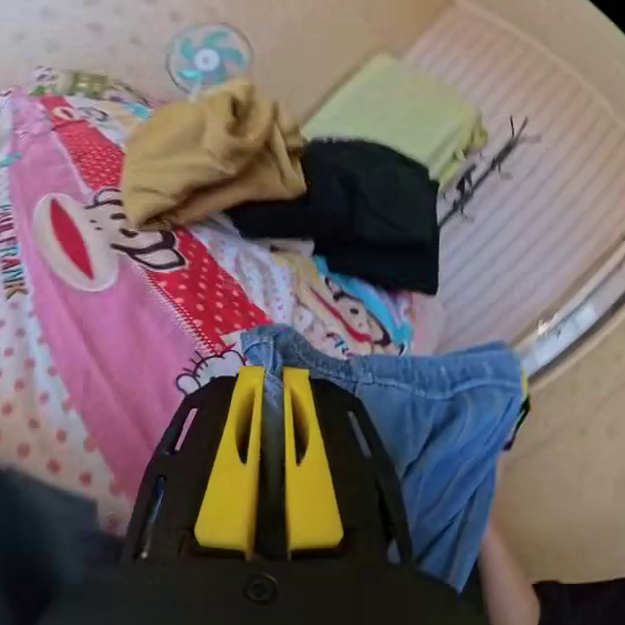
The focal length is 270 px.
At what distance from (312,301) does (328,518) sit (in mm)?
409

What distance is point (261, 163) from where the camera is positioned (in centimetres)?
39.0

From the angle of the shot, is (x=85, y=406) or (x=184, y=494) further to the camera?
(x=85, y=406)

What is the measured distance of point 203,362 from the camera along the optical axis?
24.0cm

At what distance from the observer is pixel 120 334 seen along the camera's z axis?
0.693ft

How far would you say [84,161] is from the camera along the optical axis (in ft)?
1.26

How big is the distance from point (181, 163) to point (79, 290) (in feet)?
0.72

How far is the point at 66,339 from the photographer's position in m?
0.17

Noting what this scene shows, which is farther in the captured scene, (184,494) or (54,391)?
(54,391)

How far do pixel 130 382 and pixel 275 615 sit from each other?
0.693ft

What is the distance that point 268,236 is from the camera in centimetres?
49.8

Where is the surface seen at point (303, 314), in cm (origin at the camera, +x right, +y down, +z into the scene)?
(-1.2, 0.3, 40.3)

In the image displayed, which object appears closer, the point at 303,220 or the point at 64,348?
the point at 64,348

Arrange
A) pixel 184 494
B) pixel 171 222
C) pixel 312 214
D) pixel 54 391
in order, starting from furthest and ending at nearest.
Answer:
pixel 312 214
pixel 171 222
pixel 54 391
pixel 184 494

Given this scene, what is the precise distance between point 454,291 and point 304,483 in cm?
267.6

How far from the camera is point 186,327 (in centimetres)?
26.1

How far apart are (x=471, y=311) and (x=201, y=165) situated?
256.6 centimetres

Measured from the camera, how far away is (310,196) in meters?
0.49

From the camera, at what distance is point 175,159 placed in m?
0.33

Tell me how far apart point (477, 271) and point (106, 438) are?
261.6 centimetres

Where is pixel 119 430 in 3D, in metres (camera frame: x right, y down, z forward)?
(-0.138, 0.079, 0.153)

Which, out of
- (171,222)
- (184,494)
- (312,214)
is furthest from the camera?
(312,214)

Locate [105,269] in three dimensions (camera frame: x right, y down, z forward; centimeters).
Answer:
(-22.5, -6.0, 25.4)
